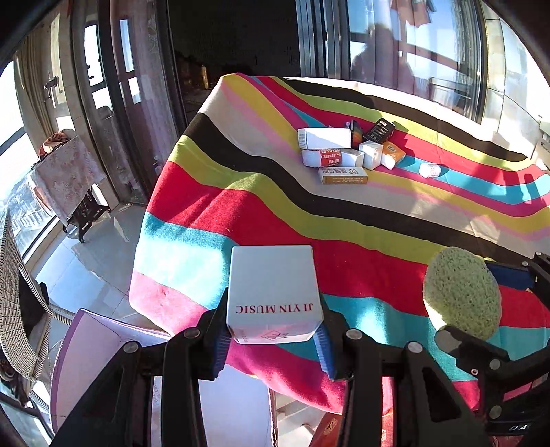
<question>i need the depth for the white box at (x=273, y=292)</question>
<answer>About 0.089 meters</answer>
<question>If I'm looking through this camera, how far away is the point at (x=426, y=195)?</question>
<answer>About 0.292 meters</answer>
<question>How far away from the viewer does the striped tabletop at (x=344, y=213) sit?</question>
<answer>About 0.263 meters</answer>
